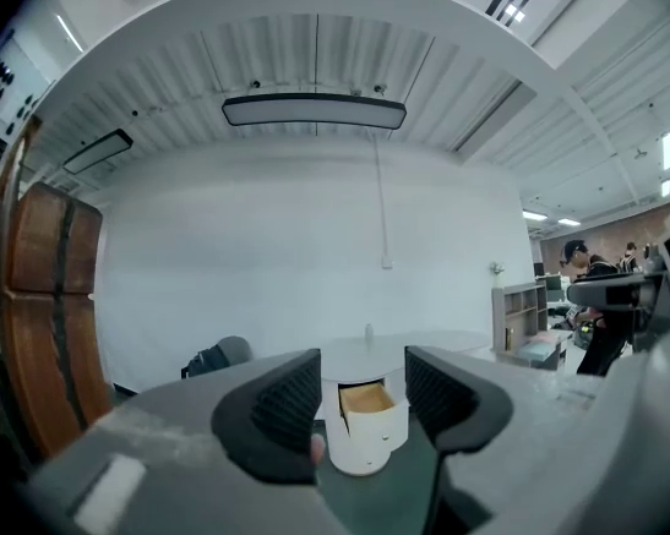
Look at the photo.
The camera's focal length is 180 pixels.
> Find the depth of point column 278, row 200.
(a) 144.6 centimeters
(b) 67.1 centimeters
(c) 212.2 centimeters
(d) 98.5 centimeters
(a)
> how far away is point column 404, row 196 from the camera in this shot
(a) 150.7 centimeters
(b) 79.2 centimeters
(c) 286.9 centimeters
(a)
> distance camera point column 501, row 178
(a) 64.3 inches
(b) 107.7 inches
(a)
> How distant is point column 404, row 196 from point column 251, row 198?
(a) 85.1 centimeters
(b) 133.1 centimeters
(b)
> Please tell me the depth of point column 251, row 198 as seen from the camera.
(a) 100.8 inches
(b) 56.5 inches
(b)
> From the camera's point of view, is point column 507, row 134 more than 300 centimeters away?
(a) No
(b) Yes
(a)
